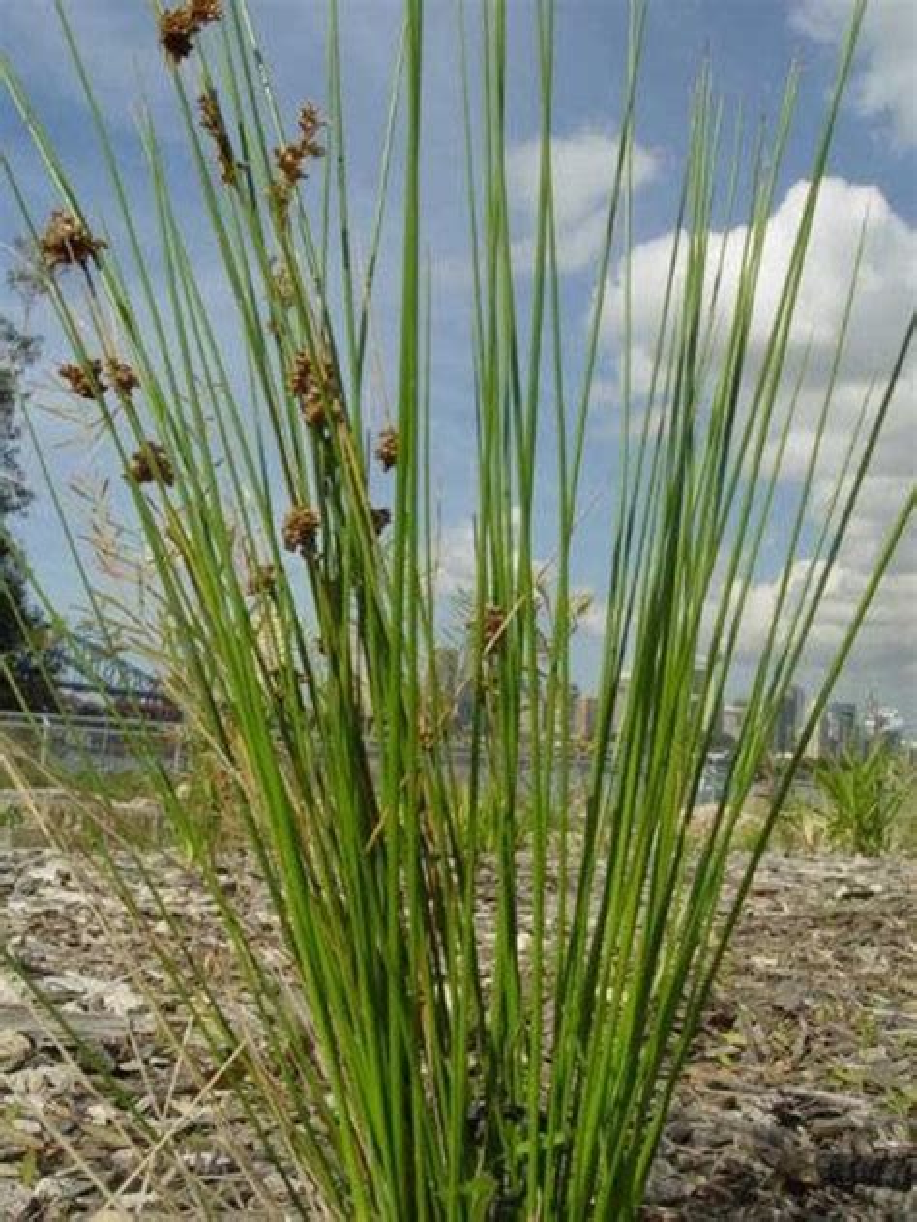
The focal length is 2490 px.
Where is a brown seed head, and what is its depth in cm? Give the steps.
Pixel: (217, 134)
Endpoints: (206, 91), (233, 184)
Apparent span = √((233 - 206)² + (184 - 91)²) = 97 px
Real span ≈ 5.4 cm
Distance from the camera = focal length × real span / apparent span = 2490 × 5.4 / 97 = 138.6 cm
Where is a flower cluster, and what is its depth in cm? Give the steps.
Pixel: (296, 157)
Endpoints: (277, 207), (316, 107)
Apparent span = √((316 - 277)² + (207 - 107)²) = 107 px
Real span ≈ 6.1 cm
Distance from the camera = focal length × real span / apparent span = 2490 × 6.1 / 107 = 142.0 cm
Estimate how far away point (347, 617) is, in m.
1.38
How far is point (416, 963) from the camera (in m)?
1.36
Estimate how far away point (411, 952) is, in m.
1.33
